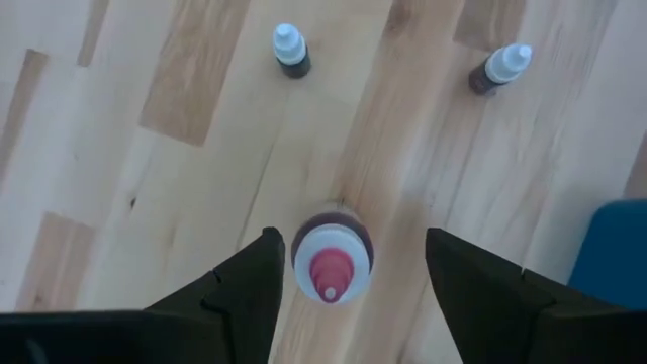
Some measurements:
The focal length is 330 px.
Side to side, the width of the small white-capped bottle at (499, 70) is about 0.018 m.
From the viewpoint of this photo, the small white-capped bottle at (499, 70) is 0.173 m away.
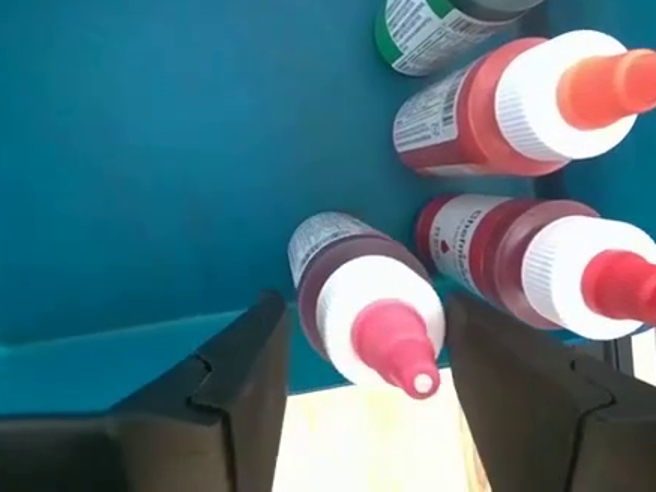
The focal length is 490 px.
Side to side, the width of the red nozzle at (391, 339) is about 0.012 m.
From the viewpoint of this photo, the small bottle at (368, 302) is 0.097 m away.
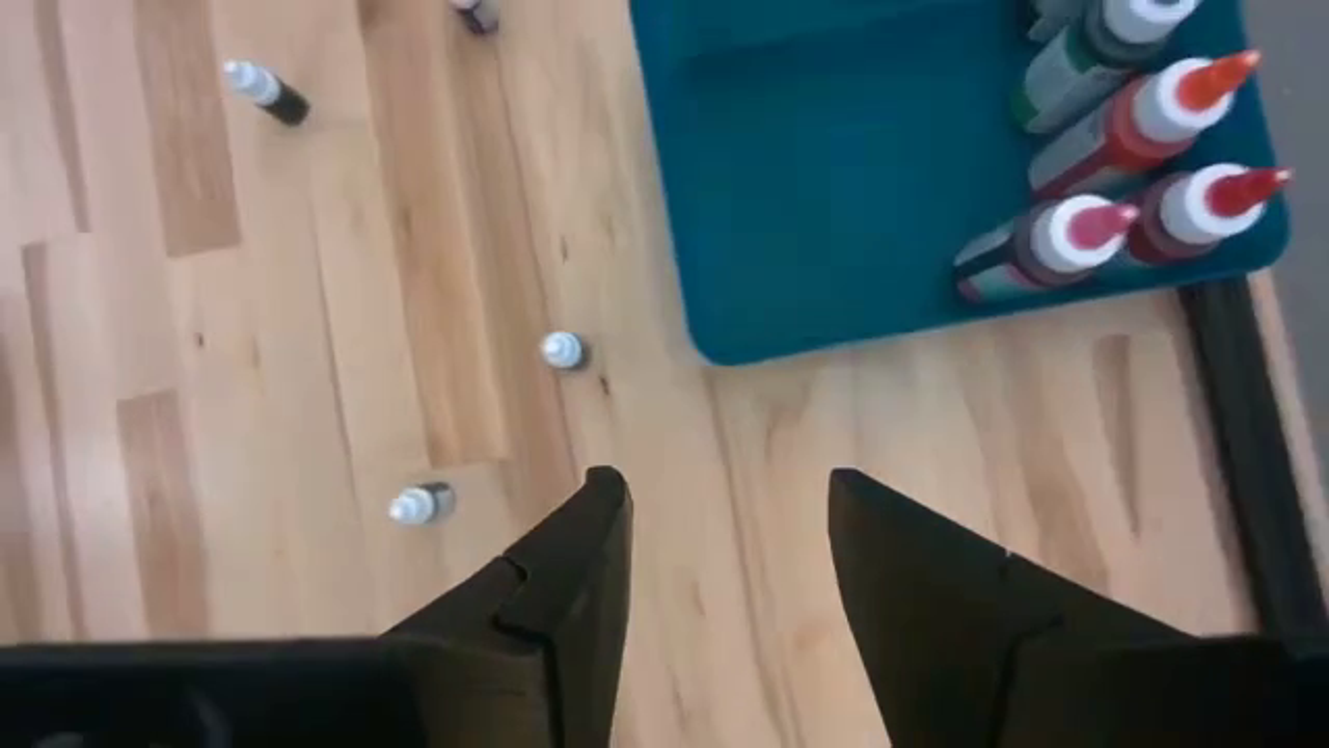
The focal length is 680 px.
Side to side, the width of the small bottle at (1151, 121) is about 0.032 m.
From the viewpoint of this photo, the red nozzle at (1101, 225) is 0.244 m away.
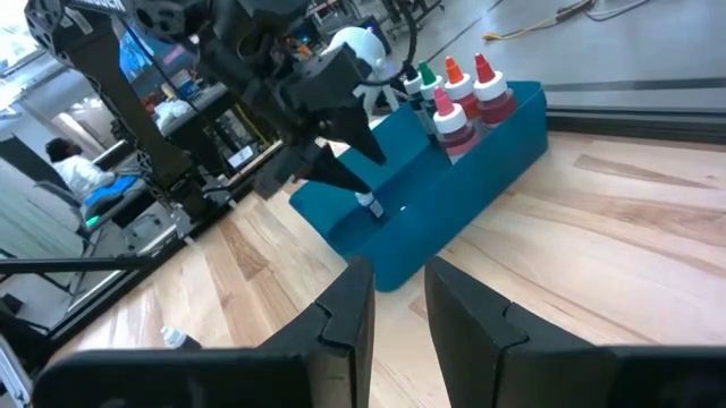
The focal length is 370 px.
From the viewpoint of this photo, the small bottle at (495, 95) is 0.336 m away.
